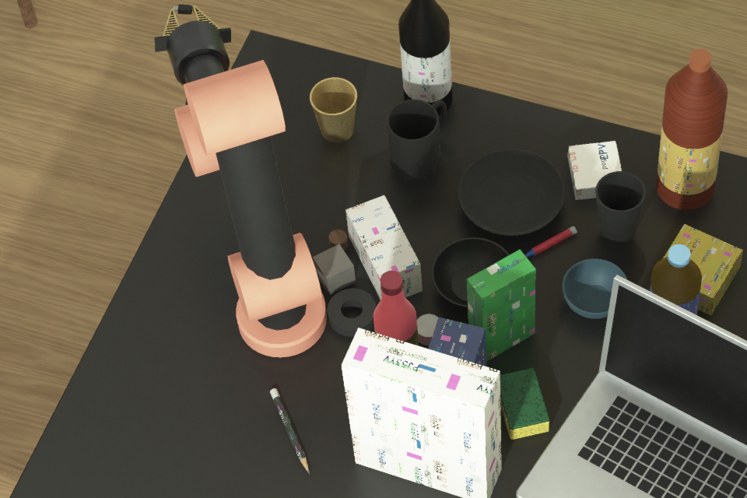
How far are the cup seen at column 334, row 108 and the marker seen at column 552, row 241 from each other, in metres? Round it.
Roughly 0.4 m
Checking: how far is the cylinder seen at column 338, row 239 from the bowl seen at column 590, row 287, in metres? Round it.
Roughly 0.4 m
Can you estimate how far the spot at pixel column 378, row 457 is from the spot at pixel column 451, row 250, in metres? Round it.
Roughly 0.4 m
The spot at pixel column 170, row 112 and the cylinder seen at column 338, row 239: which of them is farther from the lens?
The spot at pixel column 170, row 112
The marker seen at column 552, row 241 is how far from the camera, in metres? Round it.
Roughly 3.0 m
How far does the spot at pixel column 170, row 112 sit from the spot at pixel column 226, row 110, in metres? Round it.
Roughly 1.5 m
